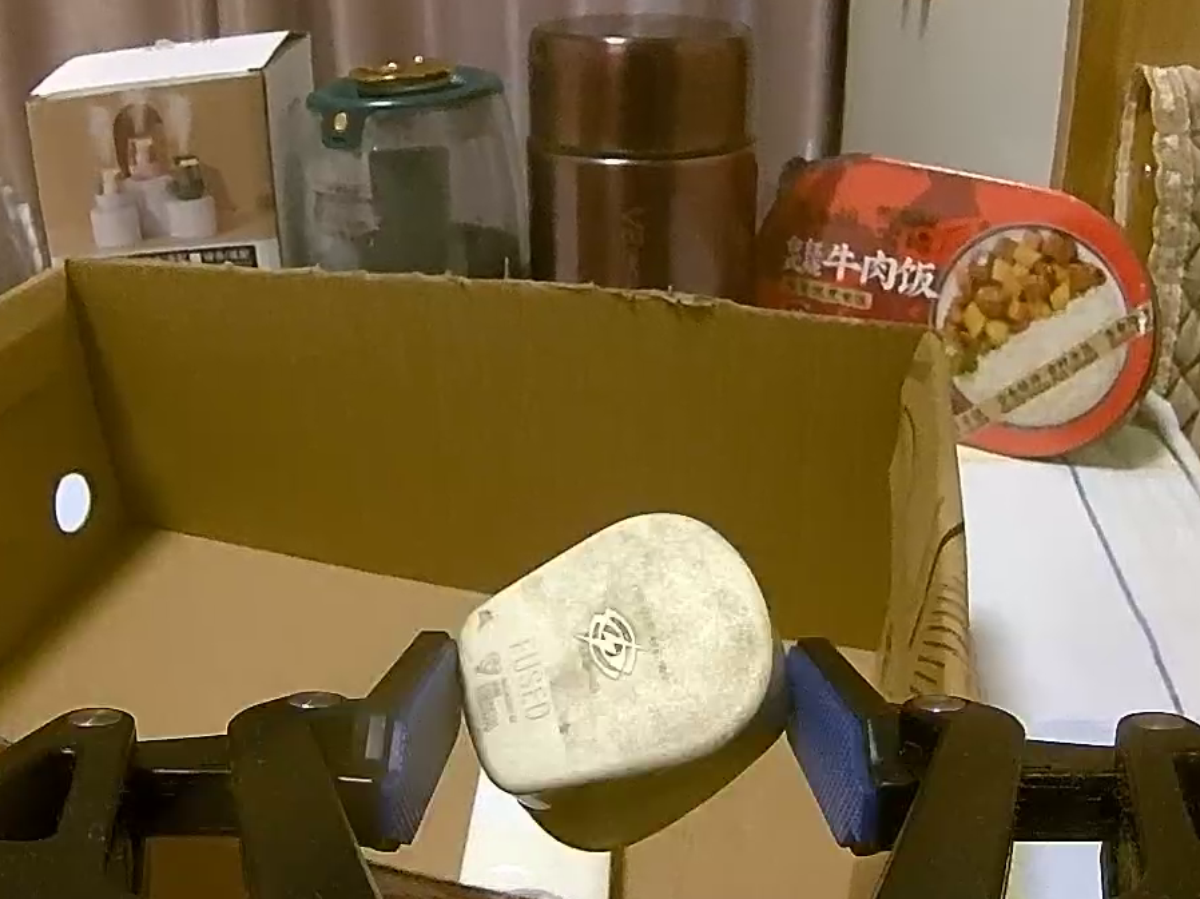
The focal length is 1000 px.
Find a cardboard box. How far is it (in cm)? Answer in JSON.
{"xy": [310, 462], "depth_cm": 36.6}
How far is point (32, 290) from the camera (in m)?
0.335
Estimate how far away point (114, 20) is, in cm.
129.0
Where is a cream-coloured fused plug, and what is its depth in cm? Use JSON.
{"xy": [623, 679], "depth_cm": 12.8}
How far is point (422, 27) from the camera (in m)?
1.340
